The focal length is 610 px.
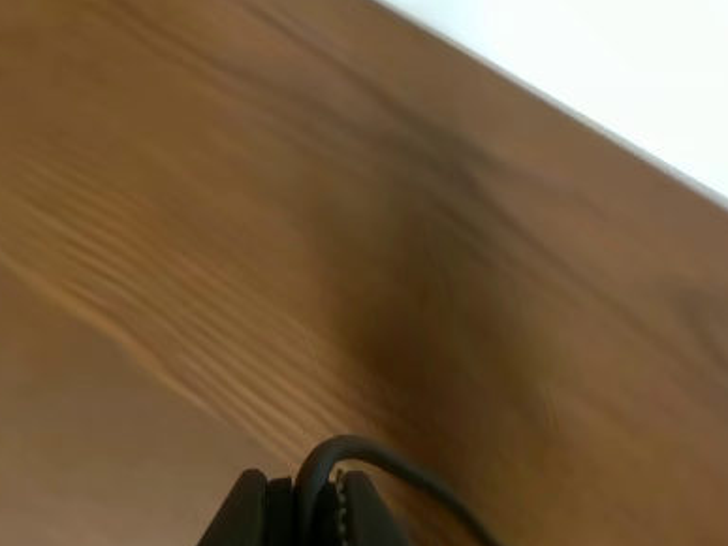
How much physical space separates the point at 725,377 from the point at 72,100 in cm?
51.0

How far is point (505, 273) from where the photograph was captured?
44.7 centimetres

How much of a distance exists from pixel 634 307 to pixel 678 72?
0.163 m

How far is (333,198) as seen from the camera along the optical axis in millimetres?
448

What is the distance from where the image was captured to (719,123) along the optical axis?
0.448 metres

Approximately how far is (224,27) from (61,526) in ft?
1.277

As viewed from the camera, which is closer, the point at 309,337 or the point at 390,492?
the point at 390,492

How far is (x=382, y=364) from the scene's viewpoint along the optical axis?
402 mm

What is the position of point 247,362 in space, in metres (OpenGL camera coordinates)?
(-0.075, -0.057, -0.386)

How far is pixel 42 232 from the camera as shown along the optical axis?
0.396m

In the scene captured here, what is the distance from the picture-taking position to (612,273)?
46.4 cm

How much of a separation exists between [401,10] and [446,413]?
1.103 feet

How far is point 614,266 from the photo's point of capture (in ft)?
1.532

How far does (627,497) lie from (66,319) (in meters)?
0.373

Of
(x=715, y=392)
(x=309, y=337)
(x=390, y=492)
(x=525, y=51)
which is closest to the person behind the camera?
(x=390, y=492)

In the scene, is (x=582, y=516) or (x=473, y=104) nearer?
(x=582, y=516)

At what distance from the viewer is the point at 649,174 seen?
0.509 meters

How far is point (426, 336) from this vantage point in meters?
0.416

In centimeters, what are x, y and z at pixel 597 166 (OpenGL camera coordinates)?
(18.3, 8.4, -50.3)

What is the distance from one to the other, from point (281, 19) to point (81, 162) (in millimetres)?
207

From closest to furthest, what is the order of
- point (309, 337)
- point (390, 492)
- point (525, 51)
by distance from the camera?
point (390, 492)
point (309, 337)
point (525, 51)

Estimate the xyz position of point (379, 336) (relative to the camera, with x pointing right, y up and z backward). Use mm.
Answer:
(9, -42, -410)

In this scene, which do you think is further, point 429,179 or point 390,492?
point 429,179
